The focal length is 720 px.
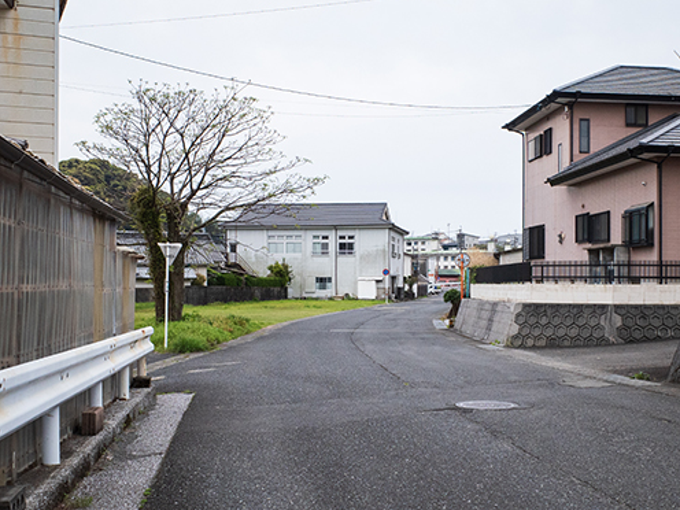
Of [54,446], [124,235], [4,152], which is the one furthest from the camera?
[124,235]

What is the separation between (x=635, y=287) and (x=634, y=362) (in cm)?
480

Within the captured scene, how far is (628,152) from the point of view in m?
19.4

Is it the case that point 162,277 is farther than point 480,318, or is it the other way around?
point 162,277

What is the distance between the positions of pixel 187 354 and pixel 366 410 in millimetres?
10044

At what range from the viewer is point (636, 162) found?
67.0 ft

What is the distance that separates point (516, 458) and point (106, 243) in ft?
15.7

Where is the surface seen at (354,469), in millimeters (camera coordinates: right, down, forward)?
(120, 1728, 5726)

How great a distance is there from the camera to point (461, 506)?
4627mm

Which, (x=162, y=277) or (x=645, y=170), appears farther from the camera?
(x=162, y=277)

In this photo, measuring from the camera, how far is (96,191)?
27.9 metres

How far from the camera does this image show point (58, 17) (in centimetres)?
1106

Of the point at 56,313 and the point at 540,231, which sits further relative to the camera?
the point at 540,231

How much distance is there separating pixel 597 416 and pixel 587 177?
17.0m

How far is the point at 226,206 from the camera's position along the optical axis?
27309 mm

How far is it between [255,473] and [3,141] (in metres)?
3.09

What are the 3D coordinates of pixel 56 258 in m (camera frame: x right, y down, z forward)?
(-2.21, 0.03, 5.84)

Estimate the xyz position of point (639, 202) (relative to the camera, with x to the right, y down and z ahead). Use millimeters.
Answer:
(8778, -1544, 20655)

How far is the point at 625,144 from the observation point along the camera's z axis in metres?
22.9

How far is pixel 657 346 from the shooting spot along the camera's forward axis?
16387mm

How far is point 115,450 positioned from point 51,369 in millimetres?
1998

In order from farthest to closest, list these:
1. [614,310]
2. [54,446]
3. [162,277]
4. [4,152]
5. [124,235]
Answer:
[124,235] → [162,277] → [614,310] → [54,446] → [4,152]

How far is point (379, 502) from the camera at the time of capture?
479 cm
